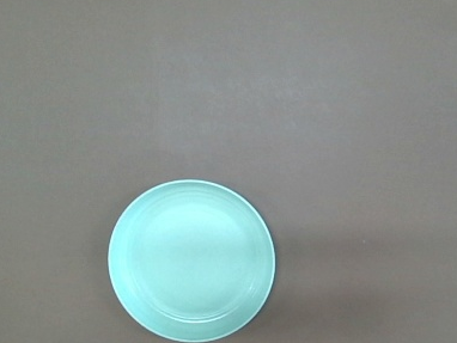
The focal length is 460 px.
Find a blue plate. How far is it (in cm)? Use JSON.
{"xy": [190, 245], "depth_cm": 56.7}
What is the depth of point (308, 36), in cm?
53.5
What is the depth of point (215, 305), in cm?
57.5
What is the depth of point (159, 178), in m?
0.56
